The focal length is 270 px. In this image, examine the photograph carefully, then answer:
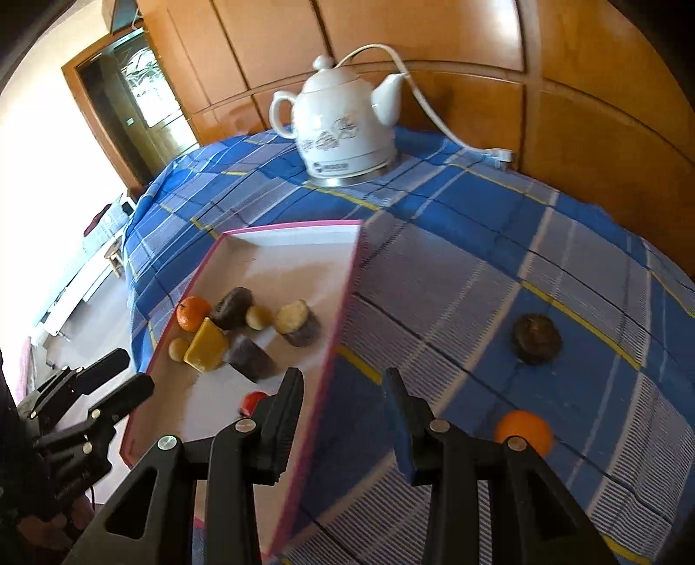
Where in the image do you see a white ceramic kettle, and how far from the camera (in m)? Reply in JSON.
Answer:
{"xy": [342, 126], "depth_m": 0.294}

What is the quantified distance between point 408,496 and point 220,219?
42.5 centimetres

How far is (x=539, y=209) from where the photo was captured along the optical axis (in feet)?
0.850

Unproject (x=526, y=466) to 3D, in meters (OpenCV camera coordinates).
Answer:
(0.053, 0.046, 0.052)

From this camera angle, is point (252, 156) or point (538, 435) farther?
point (252, 156)

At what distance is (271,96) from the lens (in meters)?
0.582

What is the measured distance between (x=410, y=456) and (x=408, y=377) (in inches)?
5.07

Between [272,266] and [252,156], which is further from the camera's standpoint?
[252,156]

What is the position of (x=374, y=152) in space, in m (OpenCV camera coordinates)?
(0.046, -0.213, 0.332)

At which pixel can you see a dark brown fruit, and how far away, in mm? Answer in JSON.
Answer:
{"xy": [536, 339], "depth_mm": 163}

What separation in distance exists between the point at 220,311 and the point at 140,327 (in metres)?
0.191

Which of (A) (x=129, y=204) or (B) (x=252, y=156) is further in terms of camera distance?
(A) (x=129, y=204)

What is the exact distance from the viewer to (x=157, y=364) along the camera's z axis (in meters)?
0.228

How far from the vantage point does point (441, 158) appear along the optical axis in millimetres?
364

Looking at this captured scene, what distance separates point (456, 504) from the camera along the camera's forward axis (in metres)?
0.045

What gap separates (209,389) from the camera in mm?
220

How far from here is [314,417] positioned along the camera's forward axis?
0.546 ft

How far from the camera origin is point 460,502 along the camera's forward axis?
45 millimetres

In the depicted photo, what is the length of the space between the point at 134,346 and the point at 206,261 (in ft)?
0.566
